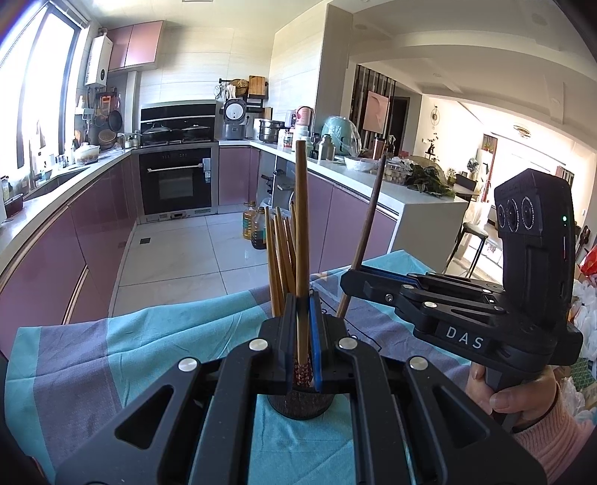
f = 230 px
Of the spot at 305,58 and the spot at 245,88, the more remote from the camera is the spot at 245,88.
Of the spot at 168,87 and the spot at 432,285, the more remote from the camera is the spot at 168,87.
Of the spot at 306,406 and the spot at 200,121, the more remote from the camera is the spot at 200,121.
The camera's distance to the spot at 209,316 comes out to 0.32m.
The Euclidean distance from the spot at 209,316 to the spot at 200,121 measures 2.56m.
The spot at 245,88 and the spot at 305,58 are 1.00m apart.
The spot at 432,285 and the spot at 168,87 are 3.03m apart.
